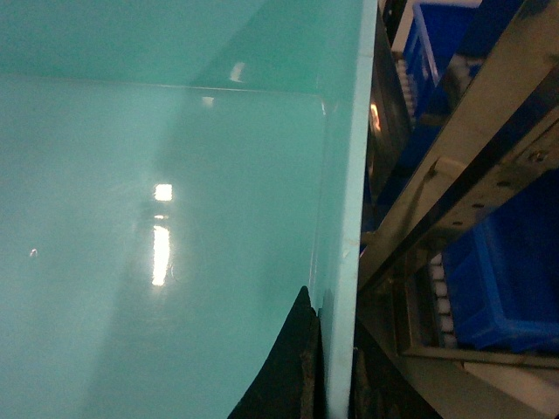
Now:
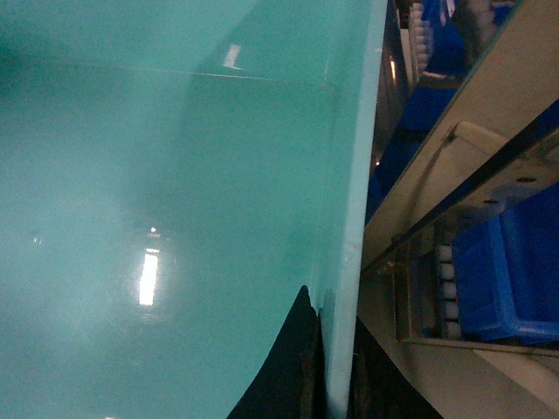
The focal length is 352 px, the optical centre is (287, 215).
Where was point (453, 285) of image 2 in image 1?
[447, 300]
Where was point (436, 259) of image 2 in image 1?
[430, 278]
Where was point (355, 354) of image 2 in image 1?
on the gripper
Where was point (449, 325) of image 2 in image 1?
[445, 337]
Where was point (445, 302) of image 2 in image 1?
[441, 316]
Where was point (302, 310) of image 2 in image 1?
on the gripper
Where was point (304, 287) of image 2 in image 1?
on the gripper
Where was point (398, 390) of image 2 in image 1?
on the gripper
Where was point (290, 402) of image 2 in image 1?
on the gripper
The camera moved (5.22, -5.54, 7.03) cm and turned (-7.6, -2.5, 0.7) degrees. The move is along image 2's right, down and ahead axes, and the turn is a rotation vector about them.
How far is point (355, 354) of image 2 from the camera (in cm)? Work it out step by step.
In image 1: it moves with the camera, so can't triangulate
Estimated depth ≈ 7.2 cm
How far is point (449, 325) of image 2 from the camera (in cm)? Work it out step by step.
In image 1: (445, 337)
Lens distortion: small
Corrected for the turn = (445, 337) rotated by (7.6, 2.5, -0.7) degrees = (459, 287)
Shift in y = 287 - 325 = -38 px
Pixels from centre = 287 - 215 = 72 px
Depth = (focal length × move down - pixels from centre × move ahead) / shift = (352 × (-5.54) - 72 × 7.03) / (-38) = (-1950.08 - 506.16) / (-38) = -2456.24 / (-38) = 64.6 cm
